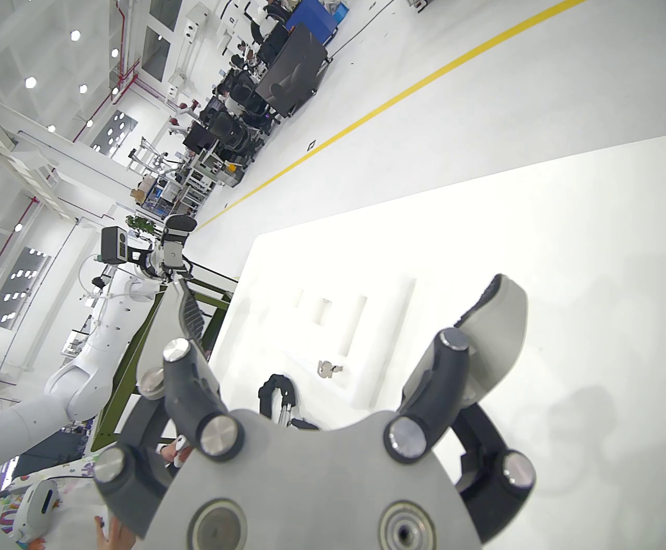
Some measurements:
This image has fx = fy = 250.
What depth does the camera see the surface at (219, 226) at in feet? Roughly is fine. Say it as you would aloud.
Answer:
Fourteen feet
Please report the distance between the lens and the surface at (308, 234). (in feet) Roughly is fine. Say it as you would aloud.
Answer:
Two feet
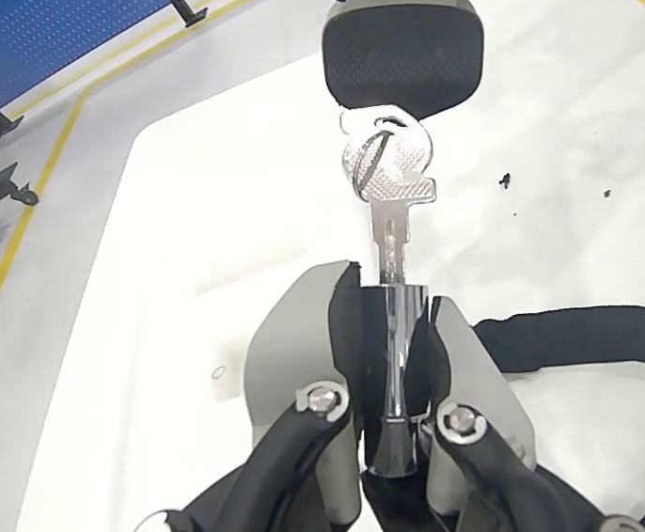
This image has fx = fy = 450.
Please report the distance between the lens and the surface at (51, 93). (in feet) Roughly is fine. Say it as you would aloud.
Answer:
Eleven feet
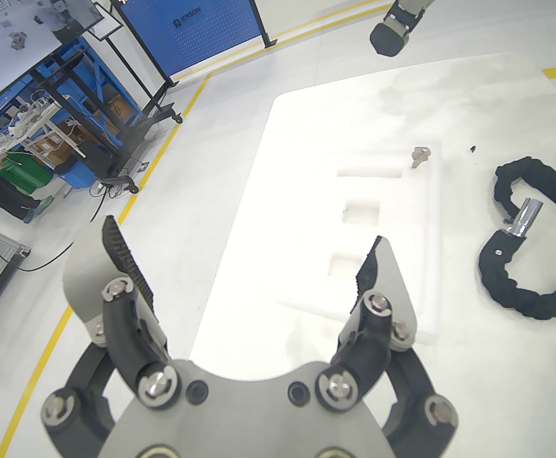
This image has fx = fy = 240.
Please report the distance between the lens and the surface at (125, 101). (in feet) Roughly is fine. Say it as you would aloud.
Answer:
Eight feet
